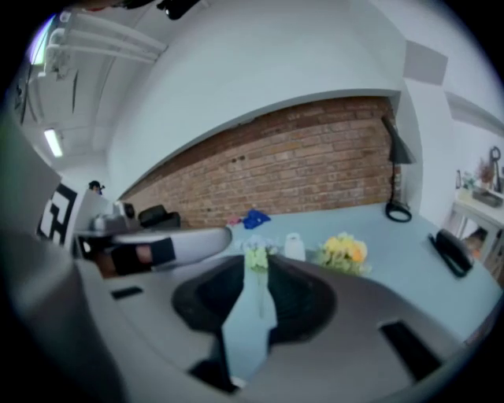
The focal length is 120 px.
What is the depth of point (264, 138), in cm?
71.5
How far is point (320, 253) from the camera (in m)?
0.344
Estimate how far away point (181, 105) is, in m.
0.705
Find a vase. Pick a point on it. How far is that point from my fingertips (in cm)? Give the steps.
Where the fingertips would meet: at (247, 252), depth: about 10.7 cm
Vase: at (294, 245), depth: about 32.3 cm
Ahead = object depth - fingertip depth = 32.3 - 10.7 = 21.6 cm
Right of the fingertips: about 12.6 cm
Down from the fingertips: about 9.0 cm
Straight-line distance = sqrt(ahead^2 + right^2 + down^2) = sqrt(21.6^2 + 12.6^2 + 9.0^2) = 26.6 cm
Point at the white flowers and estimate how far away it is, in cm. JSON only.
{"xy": [256, 254], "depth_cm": 37.8}
